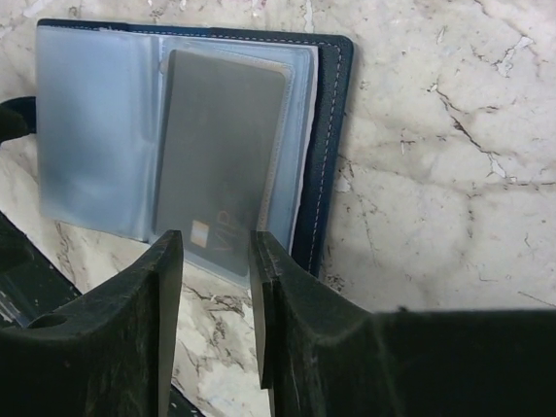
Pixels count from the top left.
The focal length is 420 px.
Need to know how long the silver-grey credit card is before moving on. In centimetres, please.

8.6 cm

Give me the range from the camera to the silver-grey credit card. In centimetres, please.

16.5 cm

